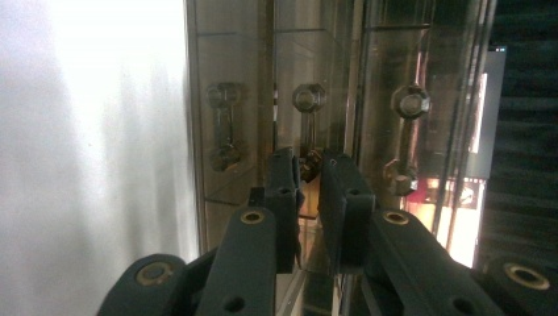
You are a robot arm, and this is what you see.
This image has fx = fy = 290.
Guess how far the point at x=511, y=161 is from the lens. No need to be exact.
roughly 66 in
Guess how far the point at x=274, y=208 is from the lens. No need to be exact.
roughly 3 in
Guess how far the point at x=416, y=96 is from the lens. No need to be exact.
roughly 3 in
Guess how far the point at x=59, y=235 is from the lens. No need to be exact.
roughly 3 in
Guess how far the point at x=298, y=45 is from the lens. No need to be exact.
roughly 3 in
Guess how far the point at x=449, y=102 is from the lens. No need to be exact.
roughly 3 in
